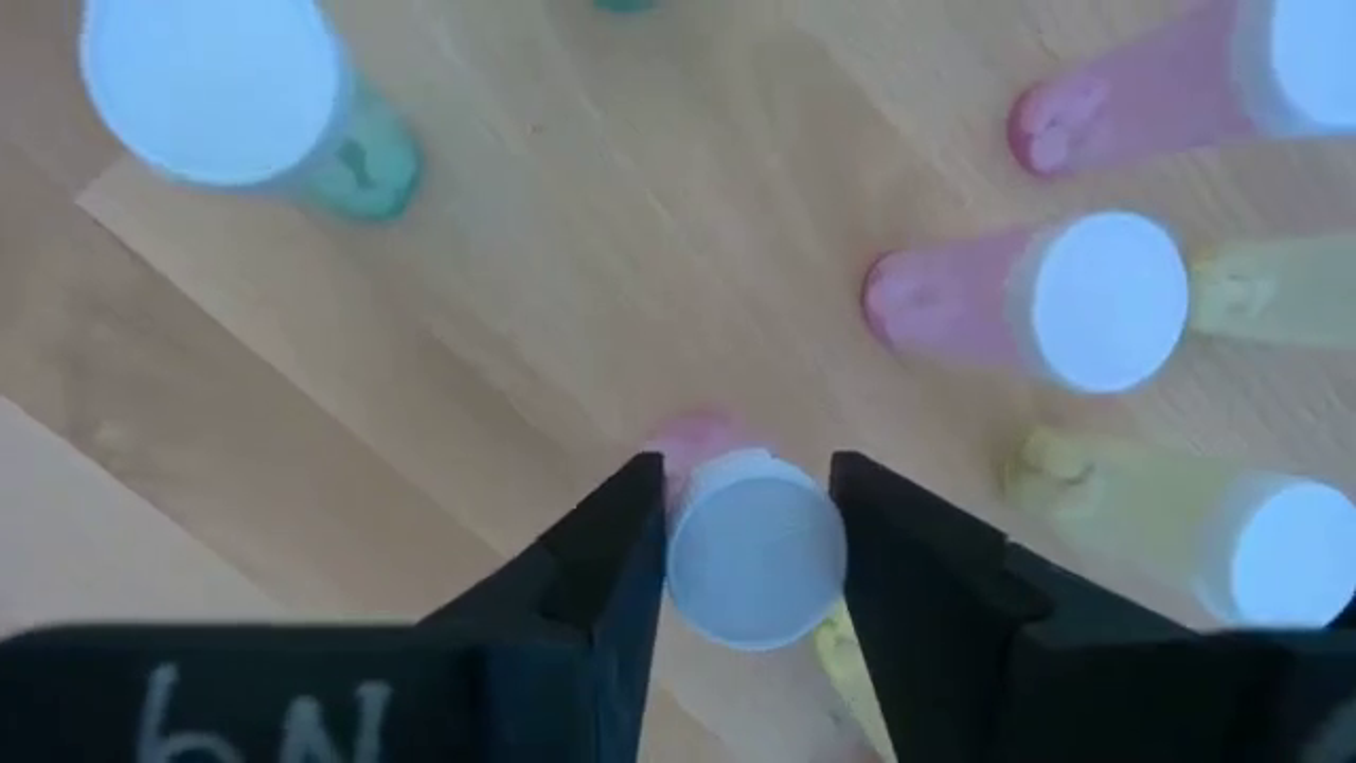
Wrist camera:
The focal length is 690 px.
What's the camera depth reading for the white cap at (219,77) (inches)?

3.0 in

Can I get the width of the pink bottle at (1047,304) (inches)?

0.9 in

